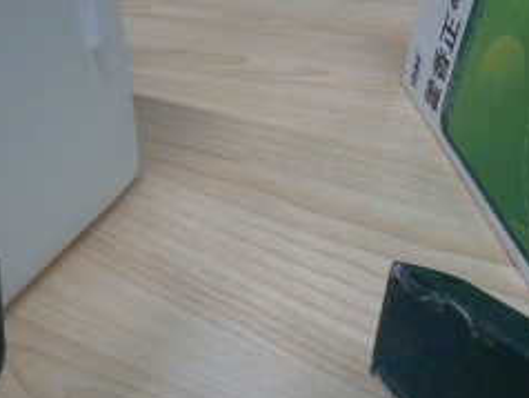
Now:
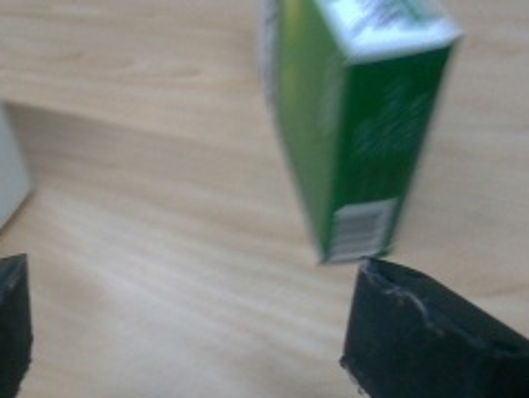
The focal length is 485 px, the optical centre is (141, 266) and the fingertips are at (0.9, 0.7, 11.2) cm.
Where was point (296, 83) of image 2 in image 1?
[515, 59]
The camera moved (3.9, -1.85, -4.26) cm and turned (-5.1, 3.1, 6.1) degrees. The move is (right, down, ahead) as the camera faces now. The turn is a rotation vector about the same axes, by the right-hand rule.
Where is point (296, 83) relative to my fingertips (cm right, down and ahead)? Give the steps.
Match in image 1: (515, 59)
Lens distortion: small
Corrected for the turn = (515, 59) rotated by (5.1, -3.1, -6.1) degrees = (465, -23)
Parallax in x = 465 - 296 = 169 px
Pixels from centre = 465 - 141 = 324 px
Depth = (focal length * move right - pixels from centre * move ahead) / parallax = (485 * 3.9 - 324 * (-4.26)) / 169 = (1891.5 - (-1380.24)) / 169 = 3271.74 / 169 = 19.4 cm
Right of the camera = (x - centre x) * depth / focal length = (296 - 141) * 19.4 / 485 = 6.2 cm
Down from the camera = (y - centre y) * depth / focal length = (83 - 266) * 19.4 / 485 = -7.3 cm
From the fingertips = (right, down, depth) - fingertips = (6.2, -7.3, 19.4) - (0.9, 0.7, 11.2) = (5.3, -8.0, 8.2) cm
Would the fingertips close on that exact spot? no
